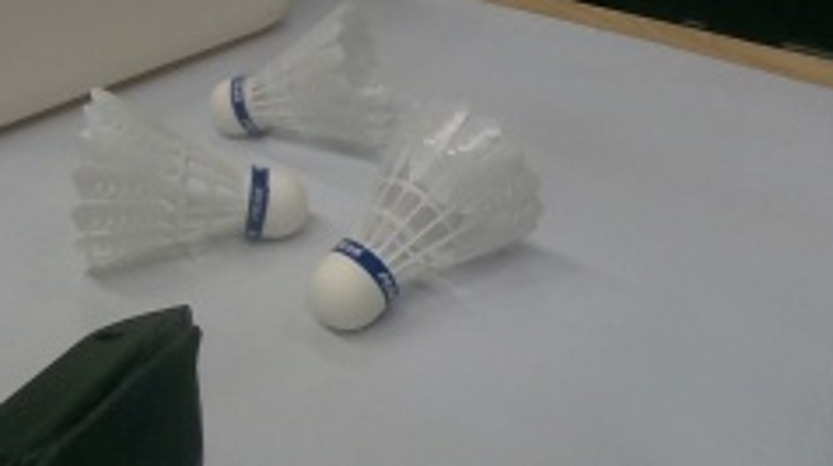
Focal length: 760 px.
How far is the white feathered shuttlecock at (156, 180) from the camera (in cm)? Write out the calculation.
Real span ≈ 7.6 cm
Opposite edges: (75, 180), (295, 180)
Span in the image = 295 - 75 = 220 px
Distance from the camera = focal length × real span / span in the image = 760 × 7.6 / 220 = 26.3 cm
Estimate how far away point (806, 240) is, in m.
0.303
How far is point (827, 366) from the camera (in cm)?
24.9
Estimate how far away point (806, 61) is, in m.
0.492
